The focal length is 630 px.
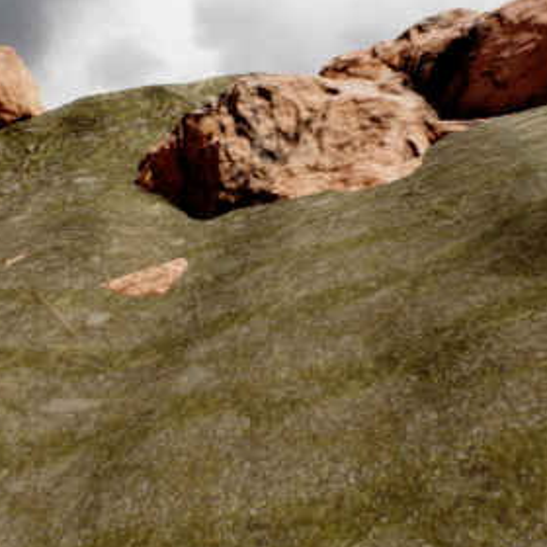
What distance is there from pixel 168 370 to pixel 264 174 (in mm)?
13910

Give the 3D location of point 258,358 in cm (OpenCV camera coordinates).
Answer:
(-33, 168, 1309)

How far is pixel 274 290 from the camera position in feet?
52.2

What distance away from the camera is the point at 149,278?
20566mm

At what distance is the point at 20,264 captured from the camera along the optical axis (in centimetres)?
2378

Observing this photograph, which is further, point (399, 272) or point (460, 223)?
point (460, 223)

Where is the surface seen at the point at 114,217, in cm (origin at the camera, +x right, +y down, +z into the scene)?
(-697, -250, 2680)

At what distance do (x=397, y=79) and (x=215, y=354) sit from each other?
65.9ft

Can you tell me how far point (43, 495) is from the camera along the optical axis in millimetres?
11909

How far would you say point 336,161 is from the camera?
25396 millimetres

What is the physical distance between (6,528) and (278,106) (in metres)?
22.3

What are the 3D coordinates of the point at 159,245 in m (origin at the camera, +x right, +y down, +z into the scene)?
(-4.43, -1.17, 23.84)

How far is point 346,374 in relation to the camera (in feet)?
37.7

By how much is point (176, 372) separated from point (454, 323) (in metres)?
6.12

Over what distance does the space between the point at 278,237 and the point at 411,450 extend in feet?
38.9

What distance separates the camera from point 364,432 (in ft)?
32.3

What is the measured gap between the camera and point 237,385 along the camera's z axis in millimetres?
12480

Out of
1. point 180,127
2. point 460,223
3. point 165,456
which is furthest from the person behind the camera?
point 180,127

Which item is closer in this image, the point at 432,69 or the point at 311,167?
the point at 311,167

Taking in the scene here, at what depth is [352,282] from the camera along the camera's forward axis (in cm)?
1490

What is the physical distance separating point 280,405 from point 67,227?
18.1m

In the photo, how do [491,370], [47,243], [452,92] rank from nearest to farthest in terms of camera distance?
[491,370], [47,243], [452,92]

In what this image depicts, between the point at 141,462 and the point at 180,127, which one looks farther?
the point at 180,127
